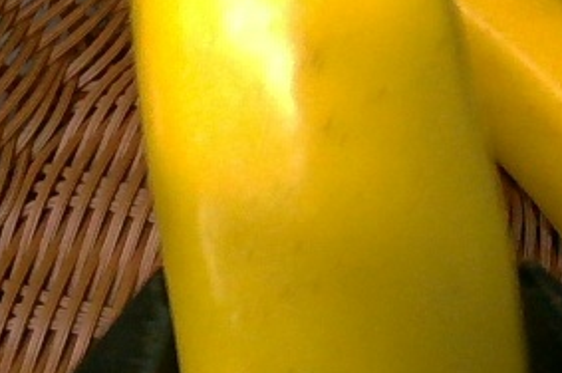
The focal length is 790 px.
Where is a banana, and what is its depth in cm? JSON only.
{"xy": [340, 258], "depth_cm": 7.1}
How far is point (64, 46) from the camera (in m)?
0.210
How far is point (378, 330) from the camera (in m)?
0.071
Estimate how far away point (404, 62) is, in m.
0.074
